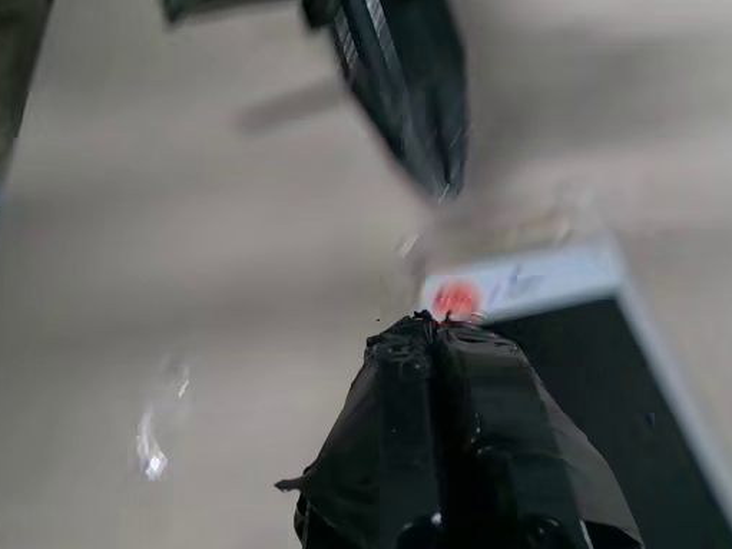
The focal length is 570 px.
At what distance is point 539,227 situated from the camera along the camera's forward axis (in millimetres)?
166

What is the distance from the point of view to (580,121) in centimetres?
17.9

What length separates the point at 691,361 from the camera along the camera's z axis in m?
0.141

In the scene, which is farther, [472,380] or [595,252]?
[595,252]

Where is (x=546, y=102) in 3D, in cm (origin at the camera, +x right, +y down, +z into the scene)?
(5.8, -5.5, 18.4)

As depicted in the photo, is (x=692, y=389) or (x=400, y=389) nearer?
(x=400, y=389)

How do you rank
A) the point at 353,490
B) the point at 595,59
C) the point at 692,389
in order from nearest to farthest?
1. the point at 353,490
2. the point at 692,389
3. the point at 595,59

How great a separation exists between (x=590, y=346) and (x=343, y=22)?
0.106m

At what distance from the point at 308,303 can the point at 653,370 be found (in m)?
0.095

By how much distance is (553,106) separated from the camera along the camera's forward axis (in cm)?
18.3

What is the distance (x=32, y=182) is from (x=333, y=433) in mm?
183

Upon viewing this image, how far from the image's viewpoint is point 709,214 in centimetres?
15.9

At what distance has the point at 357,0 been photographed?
0.145 metres

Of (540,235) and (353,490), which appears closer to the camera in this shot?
(353,490)

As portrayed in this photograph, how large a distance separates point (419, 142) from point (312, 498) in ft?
0.357

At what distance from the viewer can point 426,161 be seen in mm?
152

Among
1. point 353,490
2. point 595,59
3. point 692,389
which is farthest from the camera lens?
point 595,59

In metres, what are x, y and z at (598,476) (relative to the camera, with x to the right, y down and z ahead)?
(0.025, 0.022, 0.060)

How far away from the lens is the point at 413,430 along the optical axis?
6.4 centimetres

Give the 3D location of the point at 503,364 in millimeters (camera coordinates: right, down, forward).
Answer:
(18, 12, 75)

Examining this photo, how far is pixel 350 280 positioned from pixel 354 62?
2.35 inches

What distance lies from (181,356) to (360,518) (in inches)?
4.75

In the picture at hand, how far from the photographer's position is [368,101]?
5.85 inches
